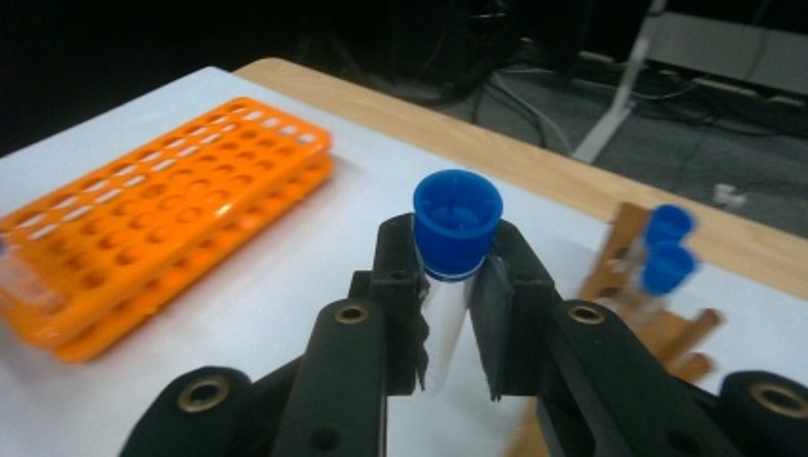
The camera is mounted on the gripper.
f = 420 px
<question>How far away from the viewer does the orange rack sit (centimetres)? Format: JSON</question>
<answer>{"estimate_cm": 27.8}</answer>
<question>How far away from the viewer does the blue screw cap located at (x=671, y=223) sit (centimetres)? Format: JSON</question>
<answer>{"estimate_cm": 16.8}</answer>
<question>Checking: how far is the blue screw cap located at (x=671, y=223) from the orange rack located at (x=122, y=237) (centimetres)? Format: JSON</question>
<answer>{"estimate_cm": 31.9}</answer>
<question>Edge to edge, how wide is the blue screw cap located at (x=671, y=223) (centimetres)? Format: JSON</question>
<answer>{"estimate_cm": 1.8}</answer>
